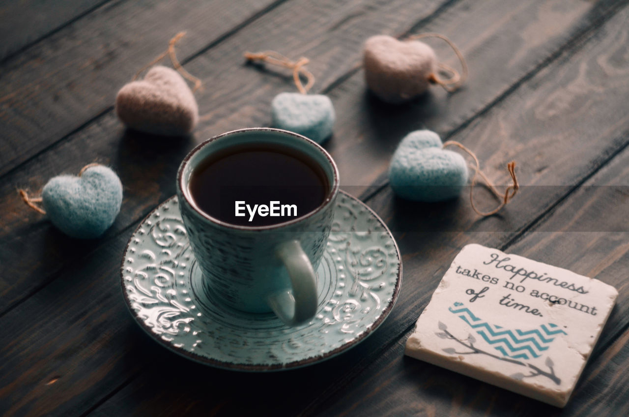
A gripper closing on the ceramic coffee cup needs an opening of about 2.9 in.
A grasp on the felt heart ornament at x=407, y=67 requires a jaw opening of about 1.8 in.
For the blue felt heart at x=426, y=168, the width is 1.9 in.
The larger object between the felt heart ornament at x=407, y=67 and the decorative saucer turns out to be the decorative saucer.
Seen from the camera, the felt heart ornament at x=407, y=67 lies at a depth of 26.0 in.
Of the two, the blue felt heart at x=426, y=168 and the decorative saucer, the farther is the blue felt heart.
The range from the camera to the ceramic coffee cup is 18.5 in.
